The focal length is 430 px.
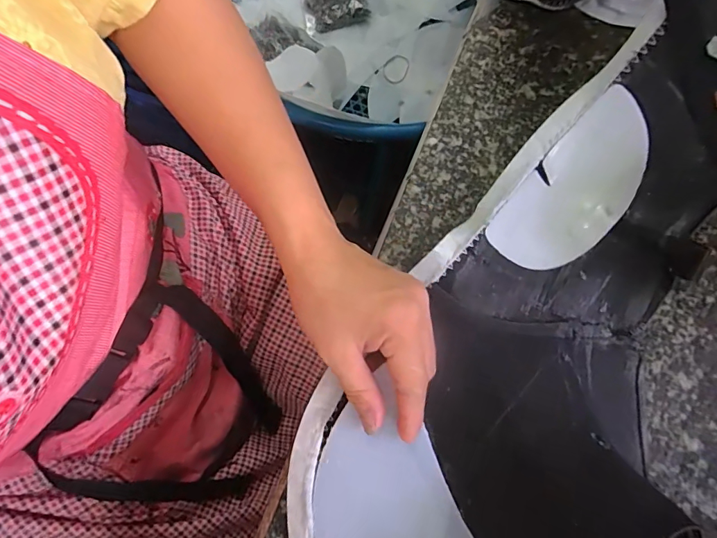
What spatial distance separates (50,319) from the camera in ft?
0.593

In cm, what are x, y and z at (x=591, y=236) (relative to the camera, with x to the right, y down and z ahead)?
(15.7, -2.2, 29.4)

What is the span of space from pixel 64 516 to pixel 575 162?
0.467 metres

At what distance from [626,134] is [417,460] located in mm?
249

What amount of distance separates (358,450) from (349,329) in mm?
80

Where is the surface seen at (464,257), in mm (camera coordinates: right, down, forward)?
(66, -7, 268)

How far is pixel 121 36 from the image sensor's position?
0.252 meters

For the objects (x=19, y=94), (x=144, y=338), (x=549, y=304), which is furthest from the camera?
(x=144, y=338)

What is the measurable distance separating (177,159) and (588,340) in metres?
0.379

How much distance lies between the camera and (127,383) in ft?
1.008

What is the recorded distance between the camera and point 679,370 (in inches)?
10.79

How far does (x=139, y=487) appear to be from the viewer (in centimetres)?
33.5

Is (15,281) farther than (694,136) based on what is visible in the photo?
No

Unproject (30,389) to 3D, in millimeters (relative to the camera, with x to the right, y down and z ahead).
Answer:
(-129, 48, 171)

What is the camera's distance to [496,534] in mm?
231

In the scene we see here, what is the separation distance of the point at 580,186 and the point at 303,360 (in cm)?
27.1

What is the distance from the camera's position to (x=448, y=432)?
0.252 metres

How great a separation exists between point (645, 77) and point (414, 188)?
0.542 feet

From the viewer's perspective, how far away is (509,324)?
0.880 feet

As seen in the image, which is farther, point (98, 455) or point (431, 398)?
point (98, 455)

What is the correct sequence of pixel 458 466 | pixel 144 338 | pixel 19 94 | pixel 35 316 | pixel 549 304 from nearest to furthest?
pixel 19 94, pixel 35 316, pixel 458 466, pixel 549 304, pixel 144 338

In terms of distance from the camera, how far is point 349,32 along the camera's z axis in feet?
2.226

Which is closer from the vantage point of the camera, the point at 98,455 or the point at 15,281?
the point at 15,281
